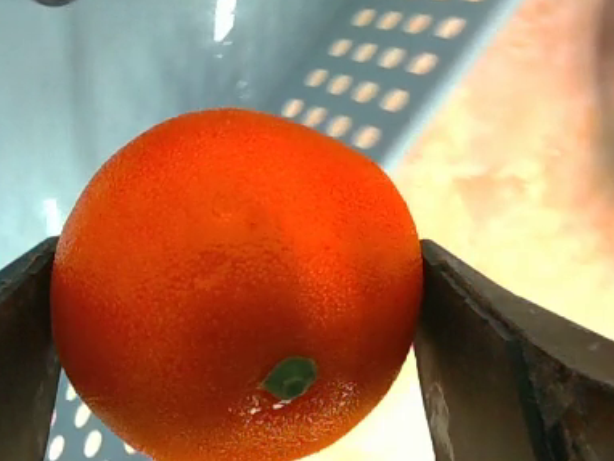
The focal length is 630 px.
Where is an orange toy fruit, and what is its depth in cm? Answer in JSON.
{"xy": [237, 286], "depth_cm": 9.9}
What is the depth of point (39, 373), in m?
0.119
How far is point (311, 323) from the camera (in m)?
0.100
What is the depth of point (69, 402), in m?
0.227
